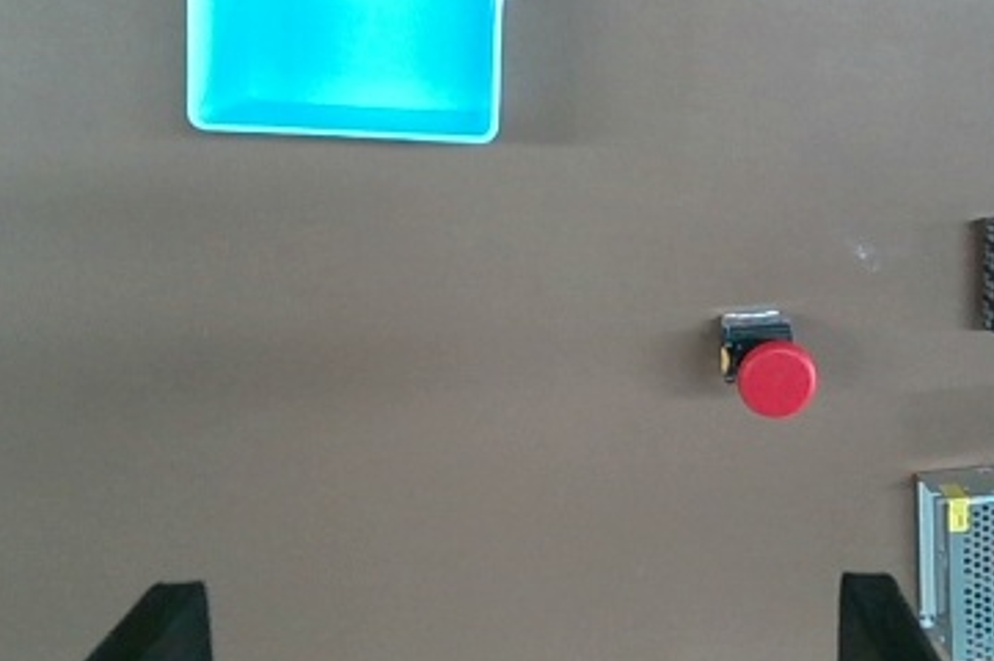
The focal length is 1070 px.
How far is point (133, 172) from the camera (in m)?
0.565
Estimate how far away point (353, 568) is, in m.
0.603
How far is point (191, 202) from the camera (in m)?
0.569
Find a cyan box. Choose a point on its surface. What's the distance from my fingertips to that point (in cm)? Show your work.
Where the fingertips would meet: pixel (530, 602), depth: about 16.4 cm
Cyan box: pixel (345, 15), depth: about 55.8 cm
Ahead = object depth - fingertip depth = 55.8 - 16.4 = 39.4 cm
Right of the fingertips: about -12.2 cm
Down from the fingertips: about -15.9 cm
Distance = sqrt(ahead^2 + right^2 + down^2) = sqrt(39.4^2 + (-12.2)^2 + (-15.9)^2) = 44.2 cm
